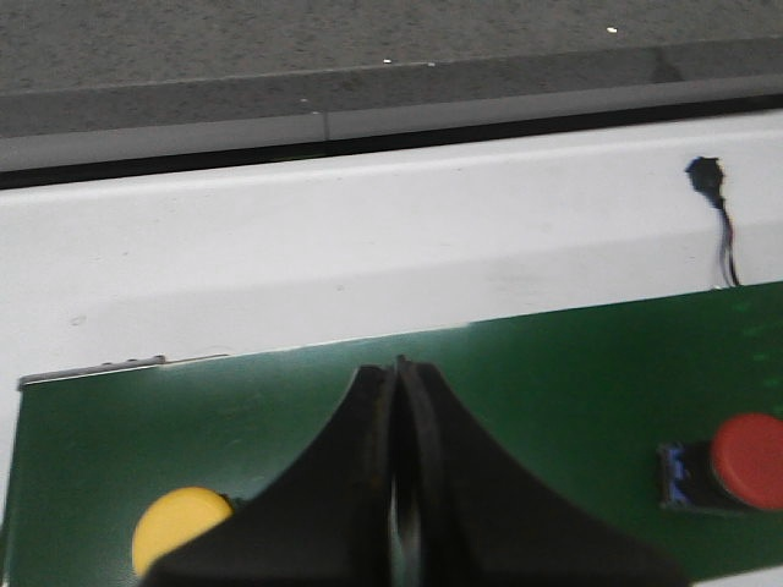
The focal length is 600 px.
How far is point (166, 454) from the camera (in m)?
0.306
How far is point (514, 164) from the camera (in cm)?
47.3
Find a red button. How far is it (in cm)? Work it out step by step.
Location: (749, 440)
Edges: (746, 413), (746, 503)
Apparent span = 503 - 413 = 90 px
True span ~ 3.5 cm
Distance from the camera = focal length * true span / apparent span = 600 * 3.5 / 90 = 23.3 cm
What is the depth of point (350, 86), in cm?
40.5
